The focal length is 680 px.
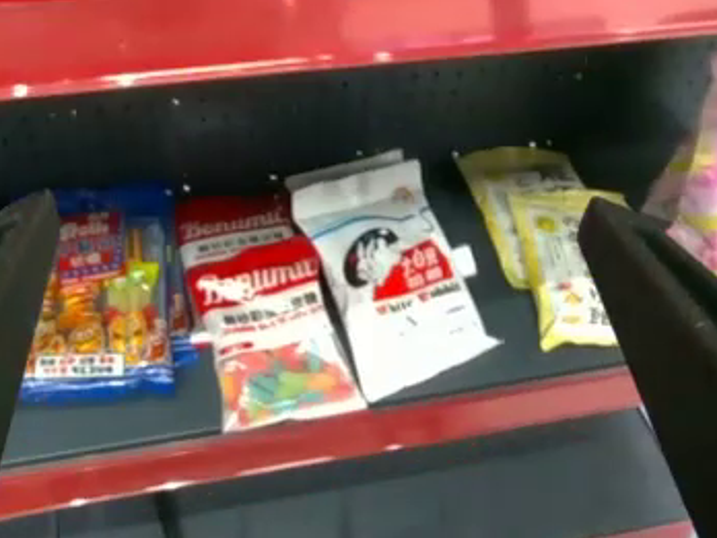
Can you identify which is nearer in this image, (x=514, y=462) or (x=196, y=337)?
(x=196, y=337)

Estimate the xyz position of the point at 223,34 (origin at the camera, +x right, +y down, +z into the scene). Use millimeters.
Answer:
(-54, -92, 257)

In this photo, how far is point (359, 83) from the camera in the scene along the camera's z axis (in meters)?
0.694

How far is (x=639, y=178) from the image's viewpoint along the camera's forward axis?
83.4cm

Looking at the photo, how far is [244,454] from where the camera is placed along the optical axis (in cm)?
57.9

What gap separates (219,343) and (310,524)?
419mm

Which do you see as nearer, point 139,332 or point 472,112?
point 139,332

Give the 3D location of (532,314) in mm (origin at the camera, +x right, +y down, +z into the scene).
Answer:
(167, 46, 688)

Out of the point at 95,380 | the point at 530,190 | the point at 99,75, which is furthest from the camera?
the point at 530,190

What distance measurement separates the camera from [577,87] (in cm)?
78.5

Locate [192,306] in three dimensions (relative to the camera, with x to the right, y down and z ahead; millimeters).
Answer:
(-157, 36, 608)

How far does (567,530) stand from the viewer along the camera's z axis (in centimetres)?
96.2

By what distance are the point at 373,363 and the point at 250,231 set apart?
0.597 feet

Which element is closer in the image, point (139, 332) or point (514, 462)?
point (139, 332)

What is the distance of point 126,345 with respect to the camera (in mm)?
570

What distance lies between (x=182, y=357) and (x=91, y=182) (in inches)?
8.89

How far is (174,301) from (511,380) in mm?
323

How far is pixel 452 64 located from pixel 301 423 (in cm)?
40.0

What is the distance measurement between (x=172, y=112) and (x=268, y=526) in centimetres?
56.3

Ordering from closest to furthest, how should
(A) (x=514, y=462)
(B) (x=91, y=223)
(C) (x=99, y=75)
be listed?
(C) (x=99, y=75)
(B) (x=91, y=223)
(A) (x=514, y=462)

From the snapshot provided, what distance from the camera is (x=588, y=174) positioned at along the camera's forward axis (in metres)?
0.825

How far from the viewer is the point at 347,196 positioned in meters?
0.679

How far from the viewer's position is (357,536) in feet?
2.964
